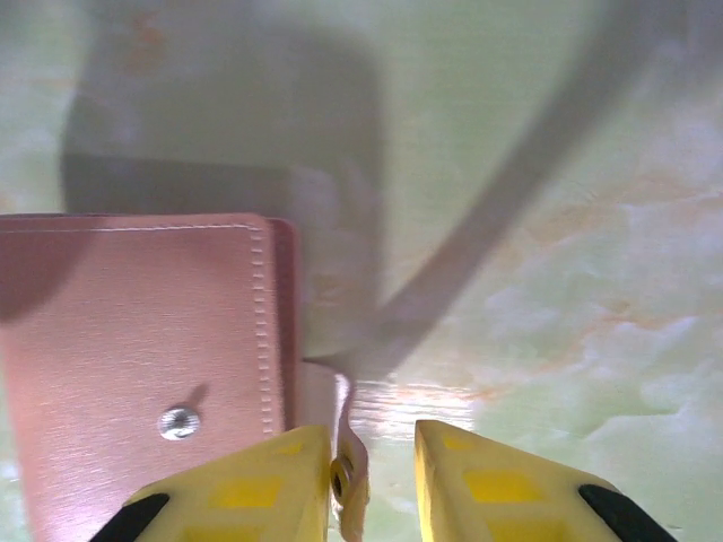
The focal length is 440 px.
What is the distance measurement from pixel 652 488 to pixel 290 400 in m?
0.11

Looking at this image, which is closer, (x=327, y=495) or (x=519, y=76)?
(x=327, y=495)

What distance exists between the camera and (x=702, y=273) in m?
0.12

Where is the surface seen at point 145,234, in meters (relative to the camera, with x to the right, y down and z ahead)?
(-0.051, -0.009, 0.101)

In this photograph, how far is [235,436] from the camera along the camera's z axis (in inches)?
4.46

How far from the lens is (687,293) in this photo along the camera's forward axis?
117 millimetres

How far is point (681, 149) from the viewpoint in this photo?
4.32 inches

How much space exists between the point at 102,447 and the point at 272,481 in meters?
0.07

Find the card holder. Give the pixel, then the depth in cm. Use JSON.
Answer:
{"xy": [136, 350], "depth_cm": 10.8}

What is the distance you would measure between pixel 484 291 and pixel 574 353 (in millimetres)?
32

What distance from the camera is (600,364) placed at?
0.12 metres

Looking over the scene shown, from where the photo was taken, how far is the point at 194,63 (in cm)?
11.1

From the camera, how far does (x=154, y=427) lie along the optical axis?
0.11 m

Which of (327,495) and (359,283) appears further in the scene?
(359,283)

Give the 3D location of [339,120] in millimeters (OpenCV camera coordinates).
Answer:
(-6, -39, 112)

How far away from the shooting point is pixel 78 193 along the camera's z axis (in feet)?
0.39

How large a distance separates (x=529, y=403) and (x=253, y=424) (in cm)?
7.7
